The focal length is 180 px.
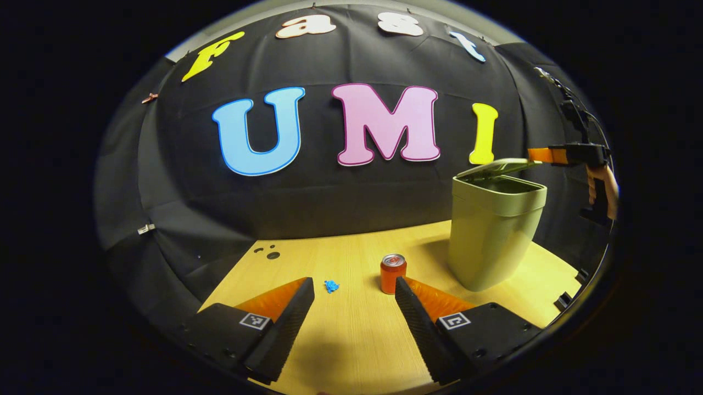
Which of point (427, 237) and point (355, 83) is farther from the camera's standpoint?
point (427, 237)

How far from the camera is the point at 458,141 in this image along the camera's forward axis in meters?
0.53

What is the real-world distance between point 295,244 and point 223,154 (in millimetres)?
482

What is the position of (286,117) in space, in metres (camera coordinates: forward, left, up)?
(0.464, 0.203, 0.306)

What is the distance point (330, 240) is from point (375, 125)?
504 millimetres

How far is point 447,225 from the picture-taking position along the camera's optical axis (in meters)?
0.69

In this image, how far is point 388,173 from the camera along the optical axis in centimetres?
58.3

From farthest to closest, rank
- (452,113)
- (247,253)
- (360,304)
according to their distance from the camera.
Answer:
(247,253), (452,113), (360,304)

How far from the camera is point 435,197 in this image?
0.63m

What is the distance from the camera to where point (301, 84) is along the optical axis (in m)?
0.43

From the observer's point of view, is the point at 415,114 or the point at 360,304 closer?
the point at 360,304

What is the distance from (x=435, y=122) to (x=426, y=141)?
0.09m

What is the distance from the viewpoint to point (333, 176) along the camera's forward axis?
576 mm

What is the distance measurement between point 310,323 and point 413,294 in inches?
12.70

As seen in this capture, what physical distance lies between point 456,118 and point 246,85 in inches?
30.17

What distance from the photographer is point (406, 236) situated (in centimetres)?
65.4

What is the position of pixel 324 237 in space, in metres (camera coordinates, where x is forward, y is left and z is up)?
(0.701, 0.110, -0.160)

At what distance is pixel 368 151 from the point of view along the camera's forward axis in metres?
0.54

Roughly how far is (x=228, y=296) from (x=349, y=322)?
0.36m

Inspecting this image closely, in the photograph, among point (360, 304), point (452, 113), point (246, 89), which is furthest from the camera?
point (452, 113)

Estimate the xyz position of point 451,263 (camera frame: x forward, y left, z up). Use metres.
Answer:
(0.429, -0.292, -0.202)

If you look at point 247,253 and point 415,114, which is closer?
point 415,114

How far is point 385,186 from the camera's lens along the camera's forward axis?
1.983ft
